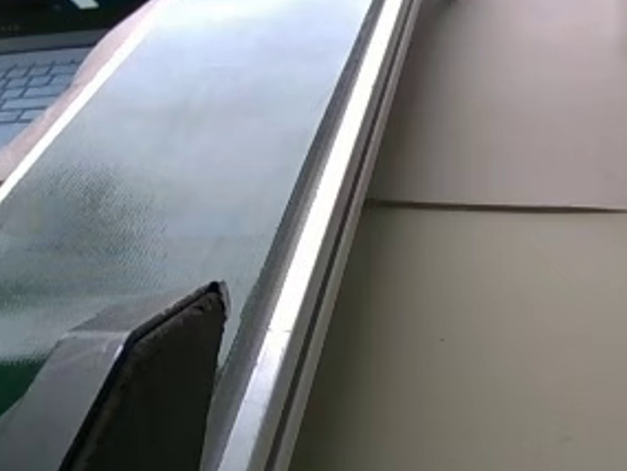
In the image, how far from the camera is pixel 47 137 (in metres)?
0.249

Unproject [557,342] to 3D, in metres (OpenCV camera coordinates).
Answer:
(0.069, 0.030, 0.239)

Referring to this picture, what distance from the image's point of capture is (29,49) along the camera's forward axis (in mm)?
654

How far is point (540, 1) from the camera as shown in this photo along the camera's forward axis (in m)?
0.446

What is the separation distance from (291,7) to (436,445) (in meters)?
0.166

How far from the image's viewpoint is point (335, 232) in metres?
0.212

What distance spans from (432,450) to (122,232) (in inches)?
3.64

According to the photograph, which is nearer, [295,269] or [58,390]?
[58,390]

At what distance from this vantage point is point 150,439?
0.263ft

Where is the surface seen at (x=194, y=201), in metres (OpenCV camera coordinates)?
(-0.028, -0.008, 0.216)

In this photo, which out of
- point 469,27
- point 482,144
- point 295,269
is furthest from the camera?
point 469,27

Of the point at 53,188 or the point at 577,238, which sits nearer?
the point at 53,188

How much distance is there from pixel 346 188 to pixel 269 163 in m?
0.020

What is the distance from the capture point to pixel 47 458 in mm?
67

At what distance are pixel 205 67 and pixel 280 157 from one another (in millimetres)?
70

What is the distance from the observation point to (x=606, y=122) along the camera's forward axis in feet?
1.093

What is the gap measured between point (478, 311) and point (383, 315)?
0.029 m

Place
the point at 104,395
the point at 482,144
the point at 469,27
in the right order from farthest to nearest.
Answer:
the point at 469,27 → the point at 482,144 → the point at 104,395

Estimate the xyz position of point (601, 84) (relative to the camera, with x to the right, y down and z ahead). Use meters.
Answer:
(0.123, -0.065, 0.361)

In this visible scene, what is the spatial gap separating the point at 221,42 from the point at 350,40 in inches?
1.79

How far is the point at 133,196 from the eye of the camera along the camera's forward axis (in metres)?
0.222

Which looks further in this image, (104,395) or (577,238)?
(577,238)

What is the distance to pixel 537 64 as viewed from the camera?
15.13 inches
